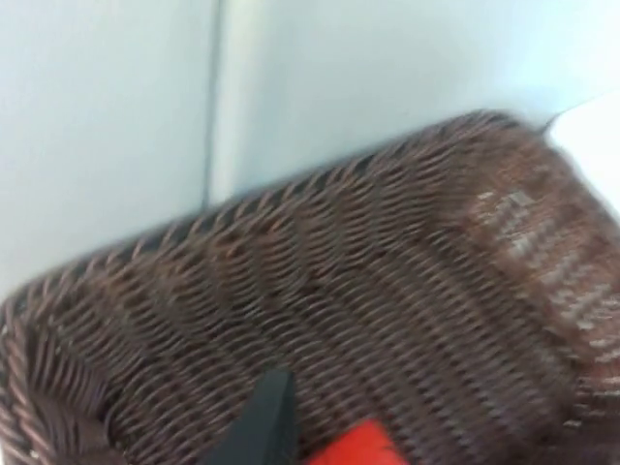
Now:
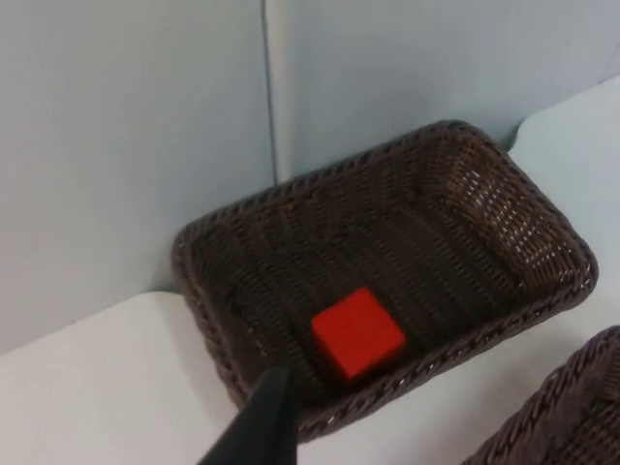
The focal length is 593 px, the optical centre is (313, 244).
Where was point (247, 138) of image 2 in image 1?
[158, 116]
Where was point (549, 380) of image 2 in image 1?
out of view
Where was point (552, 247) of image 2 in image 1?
out of view
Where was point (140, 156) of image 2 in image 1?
out of view
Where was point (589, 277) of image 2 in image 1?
out of view
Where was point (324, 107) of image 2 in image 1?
[313, 67]
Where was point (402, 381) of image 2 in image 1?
out of view
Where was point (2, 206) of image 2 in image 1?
out of view
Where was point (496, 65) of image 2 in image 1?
[560, 31]
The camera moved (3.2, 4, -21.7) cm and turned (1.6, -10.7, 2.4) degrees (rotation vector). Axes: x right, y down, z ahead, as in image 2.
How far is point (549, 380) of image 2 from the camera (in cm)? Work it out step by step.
Match in image 1: out of view, so can't triangulate
Depth by eye ≈ 41.2 cm
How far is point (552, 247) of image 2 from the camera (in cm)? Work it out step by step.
Match in image 1: out of view, so can't triangulate
Depth by eye ≈ 47.3 cm
